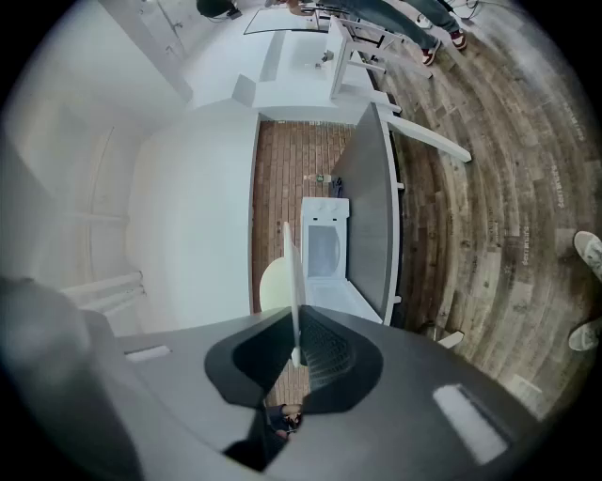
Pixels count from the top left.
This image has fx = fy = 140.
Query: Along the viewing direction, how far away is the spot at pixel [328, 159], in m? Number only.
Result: 1.233
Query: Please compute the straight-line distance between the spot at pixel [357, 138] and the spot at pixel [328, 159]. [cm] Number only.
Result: 68.3
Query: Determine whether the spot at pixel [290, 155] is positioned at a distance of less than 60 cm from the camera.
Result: no
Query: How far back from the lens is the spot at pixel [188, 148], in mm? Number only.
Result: 1058
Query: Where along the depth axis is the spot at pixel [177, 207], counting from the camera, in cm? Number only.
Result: 107.9
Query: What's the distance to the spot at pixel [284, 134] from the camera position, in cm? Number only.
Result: 121.5
